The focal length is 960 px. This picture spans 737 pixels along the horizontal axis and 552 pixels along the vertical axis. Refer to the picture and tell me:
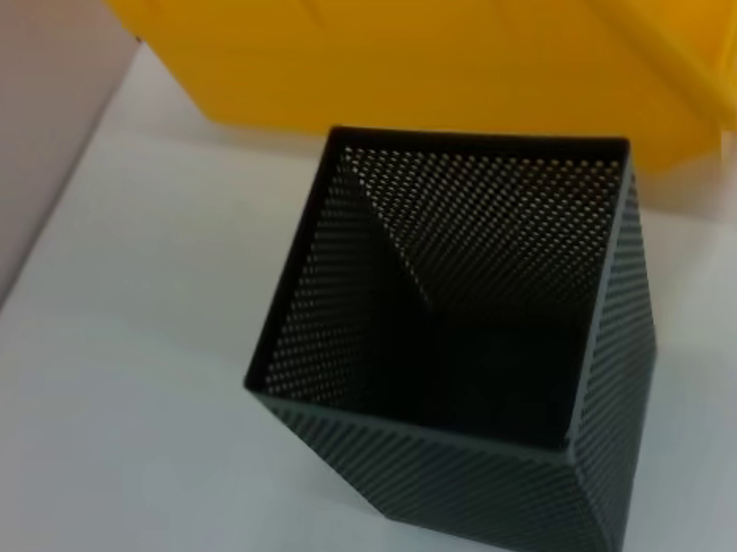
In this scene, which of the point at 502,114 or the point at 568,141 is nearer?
the point at 568,141

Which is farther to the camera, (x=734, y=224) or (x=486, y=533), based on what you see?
(x=734, y=224)

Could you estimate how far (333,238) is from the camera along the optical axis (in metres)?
0.242

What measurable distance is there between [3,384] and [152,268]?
7.5 centimetres

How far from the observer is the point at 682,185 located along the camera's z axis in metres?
0.320

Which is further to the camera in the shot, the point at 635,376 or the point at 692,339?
the point at 692,339

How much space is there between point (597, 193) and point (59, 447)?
225mm

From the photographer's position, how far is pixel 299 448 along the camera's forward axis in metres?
0.320

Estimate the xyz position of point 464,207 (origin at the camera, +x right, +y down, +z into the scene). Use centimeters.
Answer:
(2.5, -1.8, 25.1)

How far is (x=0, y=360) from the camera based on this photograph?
0.381 m

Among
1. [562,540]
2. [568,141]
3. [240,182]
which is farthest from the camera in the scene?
[240,182]

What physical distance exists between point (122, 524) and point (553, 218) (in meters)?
0.185

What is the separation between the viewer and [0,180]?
386mm

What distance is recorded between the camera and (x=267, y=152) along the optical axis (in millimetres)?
387

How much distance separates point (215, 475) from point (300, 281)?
0.124 m

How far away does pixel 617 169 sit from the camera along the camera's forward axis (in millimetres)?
217

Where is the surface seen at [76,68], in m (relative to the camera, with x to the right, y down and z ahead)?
(-0.126, -0.090, 0.412)

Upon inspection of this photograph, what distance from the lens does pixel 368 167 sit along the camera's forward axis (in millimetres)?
246

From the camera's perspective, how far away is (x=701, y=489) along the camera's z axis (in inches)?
10.78

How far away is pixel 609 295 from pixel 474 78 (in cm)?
11.4

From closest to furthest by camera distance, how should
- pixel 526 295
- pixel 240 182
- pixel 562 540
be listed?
pixel 562 540, pixel 526 295, pixel 240 182

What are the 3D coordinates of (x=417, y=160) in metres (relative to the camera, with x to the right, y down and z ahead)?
(0.012, -0.028, 0.237)

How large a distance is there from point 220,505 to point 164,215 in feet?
0.421
